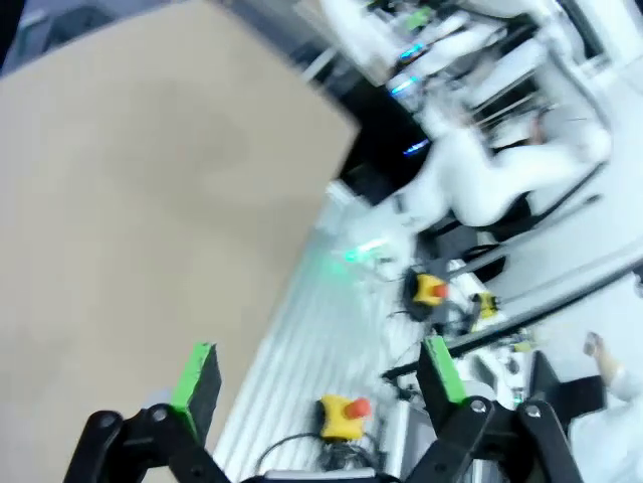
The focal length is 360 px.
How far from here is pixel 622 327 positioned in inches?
68.73

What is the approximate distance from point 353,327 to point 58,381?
0.66 meters

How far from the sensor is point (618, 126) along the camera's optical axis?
2.54 m

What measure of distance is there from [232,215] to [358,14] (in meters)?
2.11

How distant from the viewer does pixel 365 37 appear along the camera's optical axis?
1.87 meters

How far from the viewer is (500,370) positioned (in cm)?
112.6

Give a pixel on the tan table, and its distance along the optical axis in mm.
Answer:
[131,202], 459 mm

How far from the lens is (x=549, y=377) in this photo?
4.664ft

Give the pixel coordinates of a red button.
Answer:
[361,408]

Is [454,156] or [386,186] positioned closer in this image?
[454,156]

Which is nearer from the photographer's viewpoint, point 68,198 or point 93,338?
point 93,338

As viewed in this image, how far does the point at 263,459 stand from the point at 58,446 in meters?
0.37

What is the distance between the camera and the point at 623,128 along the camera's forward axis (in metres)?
2.48

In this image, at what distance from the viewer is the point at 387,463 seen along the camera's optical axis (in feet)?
2.23

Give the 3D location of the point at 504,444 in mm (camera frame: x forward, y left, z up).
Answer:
(100, -63, -67)

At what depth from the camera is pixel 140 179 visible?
48.2 centimetres

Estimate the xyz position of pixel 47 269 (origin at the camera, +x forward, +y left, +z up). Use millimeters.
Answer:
(345, 321, -26)

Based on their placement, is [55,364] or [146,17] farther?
[146,17]

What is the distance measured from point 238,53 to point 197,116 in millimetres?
290
